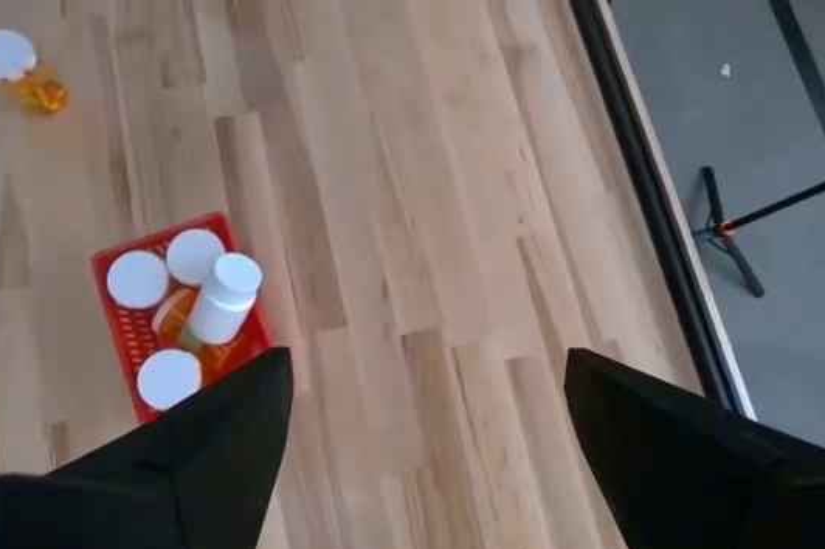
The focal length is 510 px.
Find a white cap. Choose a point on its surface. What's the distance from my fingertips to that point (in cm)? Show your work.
Where the fingertips would meet: at (436, 366), depth ≈ 10.9 cm
White cap: at (168, 382), depth ≈ 37.3 cm
Ahead = object depth - fingertip depth = 37.3 - 10.9 = 26.4 cm
Right of the fingertips ≈ -17.4 cm
Down from the fingertips ≈ 5.7 cm
Distance = √(ahead² + right² + down²) = √(26.4² + (-17.4)² + 5.7²) = 32.1 cm
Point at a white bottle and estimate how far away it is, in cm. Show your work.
Pixel: (227, 296)
Opposite edges: (202, 288), (248, 311)
Size in the image = √((248 - 202)² + (311 - 288)²) = 51 px
Physical size ≈ 3.7 cm
Depth = focal length · physical size / size in the image = 510 · 3.7 / 51 = 37.0 cm
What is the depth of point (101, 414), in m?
0.430
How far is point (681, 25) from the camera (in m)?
1.607
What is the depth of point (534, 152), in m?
0.520
